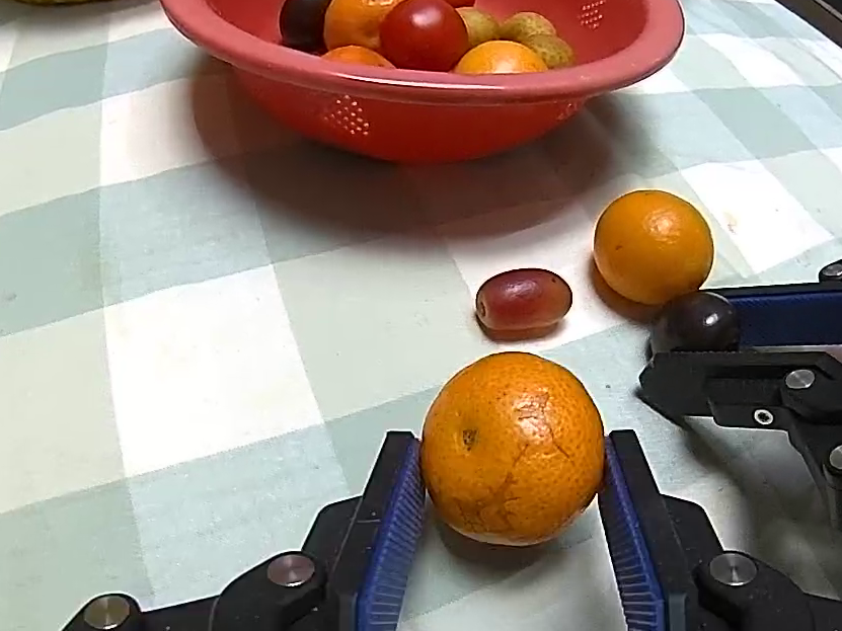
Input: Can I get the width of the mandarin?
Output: 0.035 metres
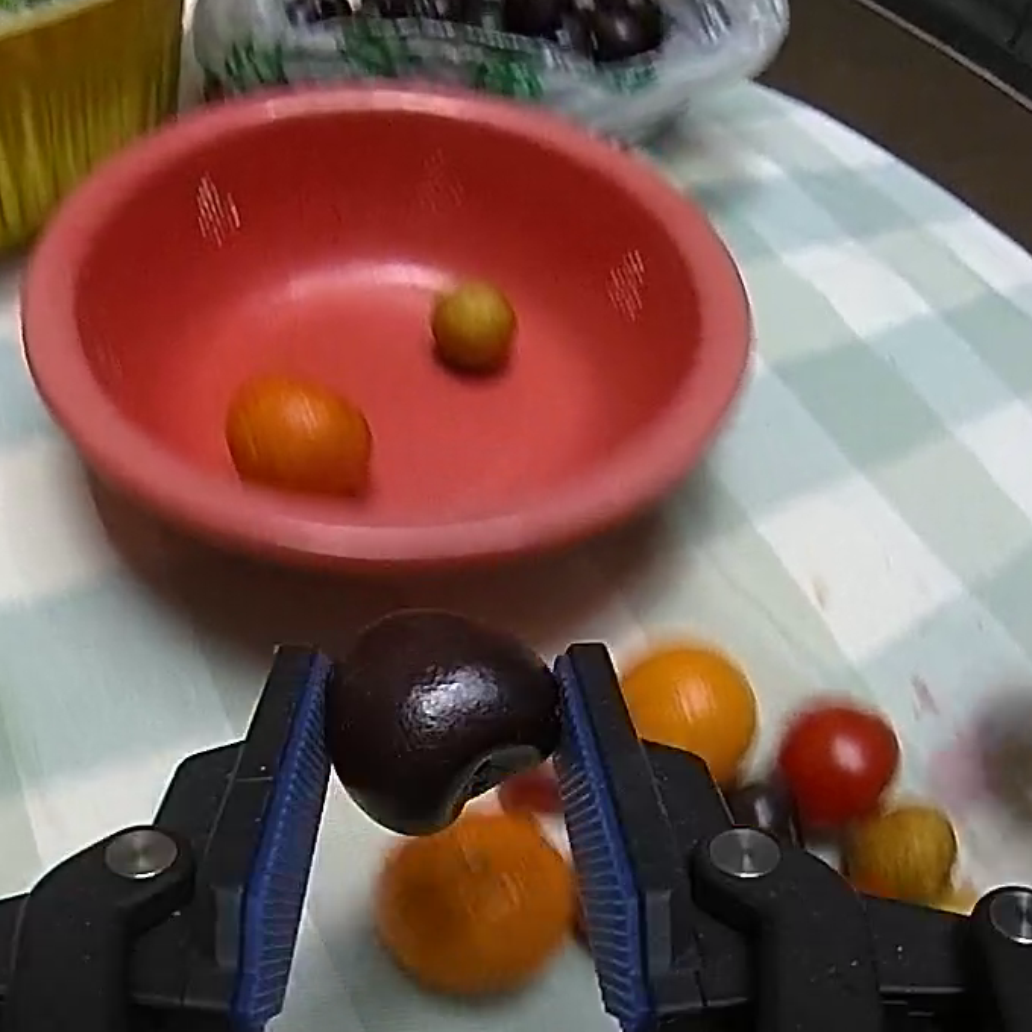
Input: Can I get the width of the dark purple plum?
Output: 0.029 metres
